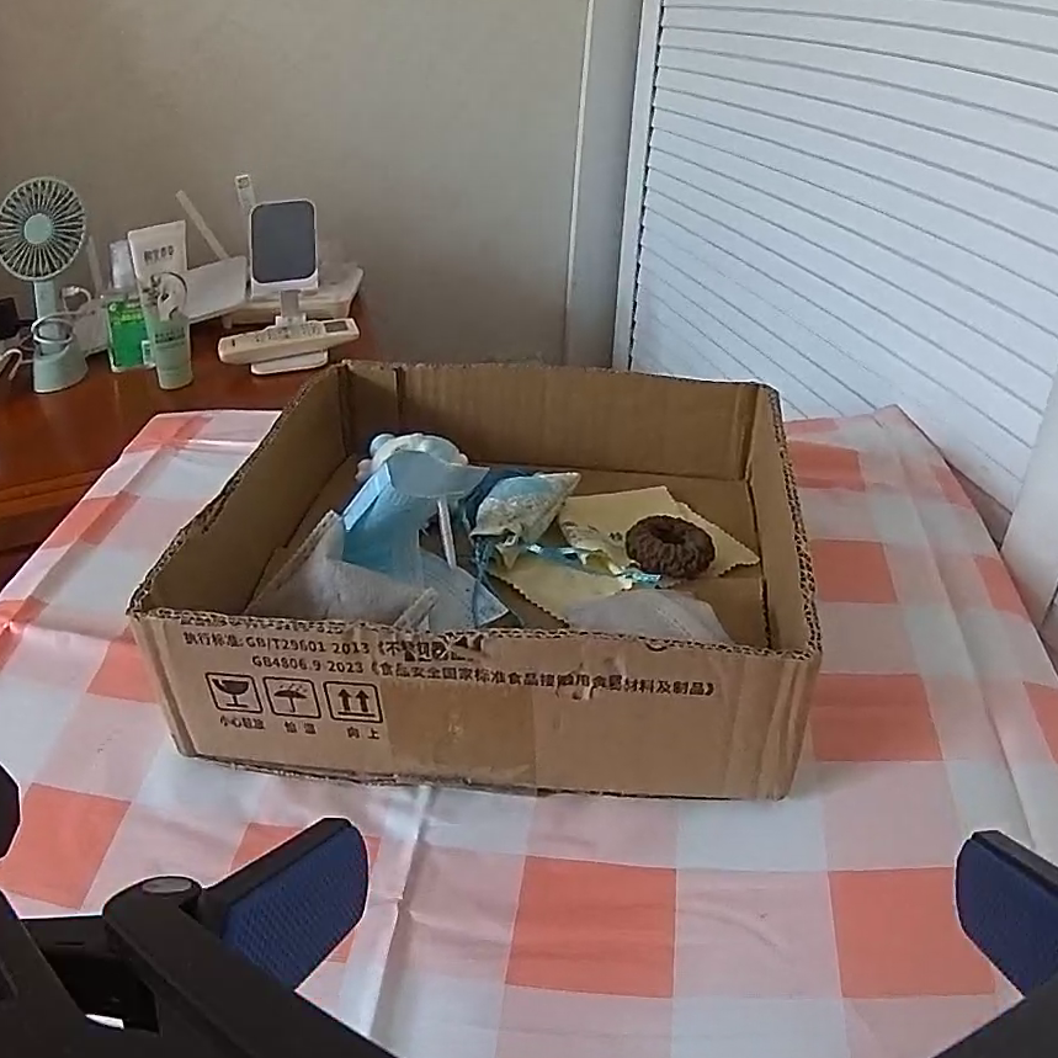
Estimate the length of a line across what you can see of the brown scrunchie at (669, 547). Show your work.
Actual size ≈ 4.3 cm
Opposite edges: (625, 549), (716, 549)
Size in the image = 716 − 625 = 91 px
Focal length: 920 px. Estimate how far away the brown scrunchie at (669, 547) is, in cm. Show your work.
Depth = focal length × actual size ÷ size in the image = 920 × 4.3 ÷ 91 = 43.5 cm
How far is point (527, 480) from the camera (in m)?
0.456
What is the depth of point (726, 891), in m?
0.321
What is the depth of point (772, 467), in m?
0.451
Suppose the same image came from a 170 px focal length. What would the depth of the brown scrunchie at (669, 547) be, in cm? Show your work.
Depth = focal length × actual size ÷ size in the image = 170 × 4.3 ÷ 91 = 8.0 cm
